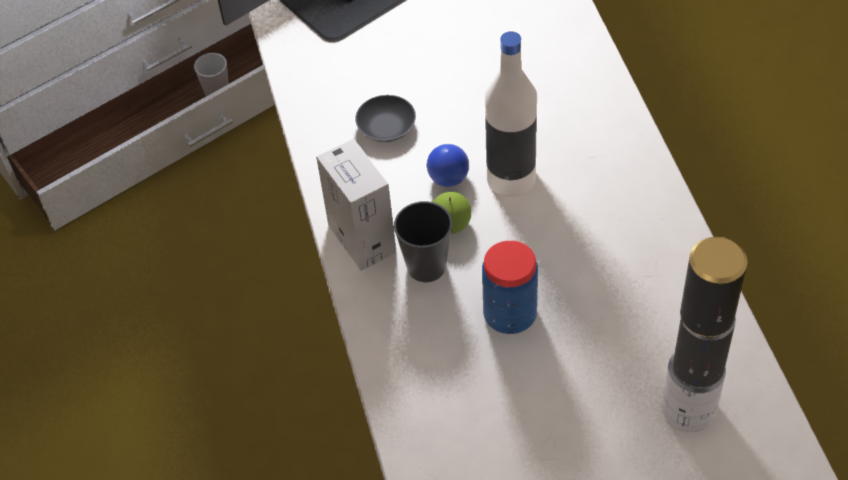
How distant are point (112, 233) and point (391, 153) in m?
0.995

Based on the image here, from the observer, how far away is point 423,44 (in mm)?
2327

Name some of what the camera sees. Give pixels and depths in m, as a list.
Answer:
- bottle [511,123]: 1.989 m
- box [357,203]: 1.934 m

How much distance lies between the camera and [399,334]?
198.6 centimetres

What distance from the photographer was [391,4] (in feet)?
7.789

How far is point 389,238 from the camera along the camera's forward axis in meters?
2.036

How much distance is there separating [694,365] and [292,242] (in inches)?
52.86

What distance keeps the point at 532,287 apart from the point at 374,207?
252 millimetres

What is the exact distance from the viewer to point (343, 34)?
7.668ft

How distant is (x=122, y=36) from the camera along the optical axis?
2.894 m

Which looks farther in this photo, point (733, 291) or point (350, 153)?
point (350, 153)

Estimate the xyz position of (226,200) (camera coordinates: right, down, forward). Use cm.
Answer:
(-42.6, -8.5, 300.1)

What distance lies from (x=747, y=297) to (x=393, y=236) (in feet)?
3.357

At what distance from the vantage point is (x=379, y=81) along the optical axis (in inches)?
89.84

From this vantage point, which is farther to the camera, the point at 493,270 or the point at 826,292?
the point at 826,292

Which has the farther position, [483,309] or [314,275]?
[314,275]

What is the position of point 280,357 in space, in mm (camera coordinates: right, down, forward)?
(-284, 233, 2755)

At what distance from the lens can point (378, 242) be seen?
2028 mm
